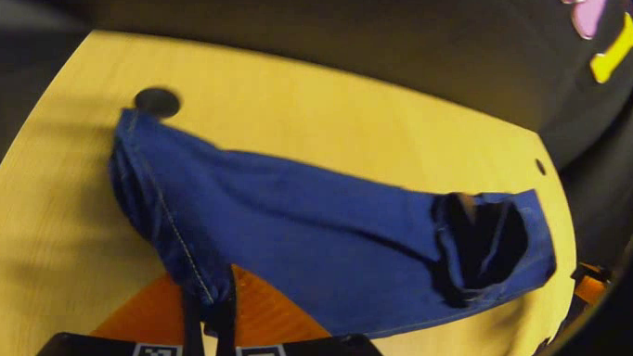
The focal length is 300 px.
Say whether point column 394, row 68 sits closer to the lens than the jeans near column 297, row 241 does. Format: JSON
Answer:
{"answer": false}
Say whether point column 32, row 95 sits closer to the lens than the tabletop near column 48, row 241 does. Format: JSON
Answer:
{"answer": false}
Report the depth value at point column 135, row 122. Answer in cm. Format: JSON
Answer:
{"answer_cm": 22.4}
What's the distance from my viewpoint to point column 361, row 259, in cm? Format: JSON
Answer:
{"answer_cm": 28.1}
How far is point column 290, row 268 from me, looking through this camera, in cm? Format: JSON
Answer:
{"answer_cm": 24.7}
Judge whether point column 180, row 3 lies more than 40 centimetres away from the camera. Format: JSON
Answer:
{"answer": false}
